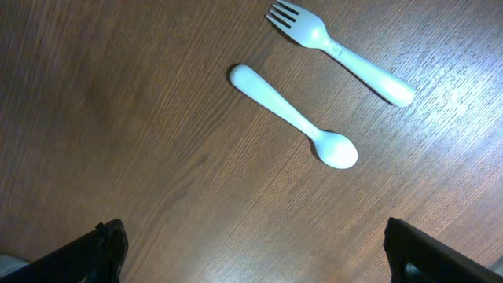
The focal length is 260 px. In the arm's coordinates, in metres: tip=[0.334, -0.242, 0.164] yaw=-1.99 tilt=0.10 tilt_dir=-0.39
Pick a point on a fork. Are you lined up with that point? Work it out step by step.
Fork: pixel (302, 26)
Spot straight below the gripper: (250, 119)
Gap right in the image: about 0.044 m
Gap up in the image: about 0.086 m
Image right, in the arm's axes = (cos(yaw), sin(yaw)) = (cos(-1.99), sin(-1.99)) = (-0.407, -0.913)
Image up, in the arm's axes = (-sin(yaw), cos(yaw)) = (0.913, -0.407)
Move = gap right * image right + gap up * image up = 0.044 * (-0.407, -0.913) + 0.086 * (0.913, -0.407) = (0.061, -0.075) m
New position = tip + move = (0.334, -0.242) + (0.061, -0.075) = (0.395, -0.317) m
Length of the move = sqrt(0.061^2 + (-0.075)^2) = 0.097 m
Lined up (within 0.02 m)? 0.097 >= 0.02, so no
